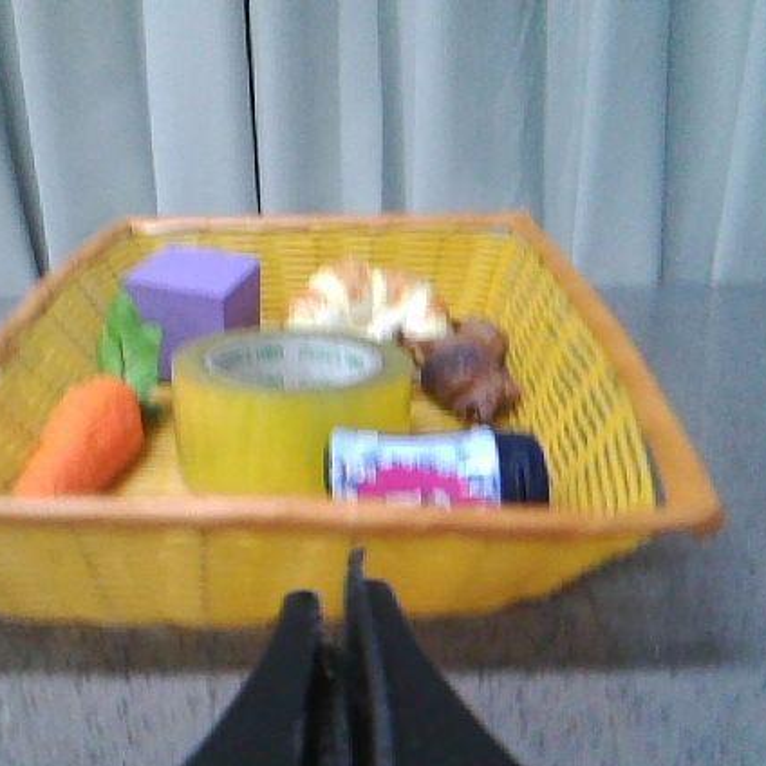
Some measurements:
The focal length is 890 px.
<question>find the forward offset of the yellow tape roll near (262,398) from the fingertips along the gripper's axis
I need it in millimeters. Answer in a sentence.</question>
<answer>The forward offset of the yellow tape roll near (262,398) from the gripper's fingertips along the gripper's axis is 242 mm.</answer>
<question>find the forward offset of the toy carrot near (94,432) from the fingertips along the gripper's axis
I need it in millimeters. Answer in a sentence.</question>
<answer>The forward offset of the toy carrot near (94,432) from the gripper's fingertips along the gripper's axis is 266 mm.</answer>
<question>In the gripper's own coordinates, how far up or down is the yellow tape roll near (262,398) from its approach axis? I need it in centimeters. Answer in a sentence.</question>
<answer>The up/down offset of the yellow tape roll near (262,398) from the tool axis, in the end effector's frame, is 5.0 cm down.</answer>
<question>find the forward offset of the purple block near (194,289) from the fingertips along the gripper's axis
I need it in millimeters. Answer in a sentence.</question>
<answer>The forward offset of the purple block near (194,289) from the gripper's fingertips along the gripper's axis is 378 mm.</answer>
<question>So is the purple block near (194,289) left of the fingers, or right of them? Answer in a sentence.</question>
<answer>The purple block near (194,289) lies to the gripper's left.</answer>
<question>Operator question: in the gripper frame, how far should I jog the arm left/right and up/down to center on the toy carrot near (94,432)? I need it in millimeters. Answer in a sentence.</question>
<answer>The alignment correction needed for the toy carrot near (94,432) in gripper coordinates is 106 mm left and 75 mm down.</answer>
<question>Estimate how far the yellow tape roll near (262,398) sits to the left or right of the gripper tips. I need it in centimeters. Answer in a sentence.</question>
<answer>Taken left-right from the claw, the yellow tape roll near (262,398) is located 2.9 cm left.</answer>
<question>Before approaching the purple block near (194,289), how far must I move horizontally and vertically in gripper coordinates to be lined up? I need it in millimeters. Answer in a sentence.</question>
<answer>To center the purple block near (194,289) on the tool axis, the gripper moves 76 mm left and 36 mm down.</answer>
